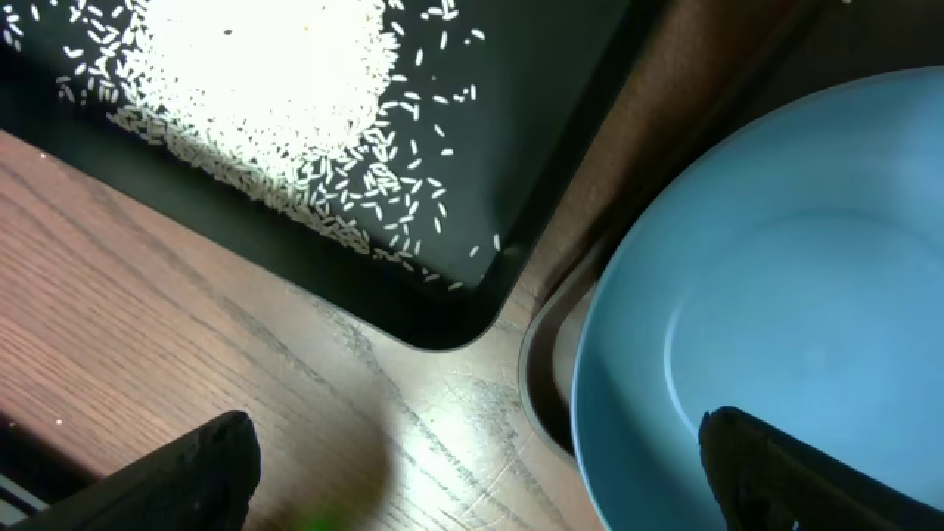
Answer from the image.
Question: Lining up with the black tray at x=549, y=65 — what's the left/right and up/down move for the gripper?
Answer: 2.9 cm right, then 6.1 cm up

Question: How far to go forward till I'm level with the black tray at x=549, y=65?
Answer: ~12.9 cm

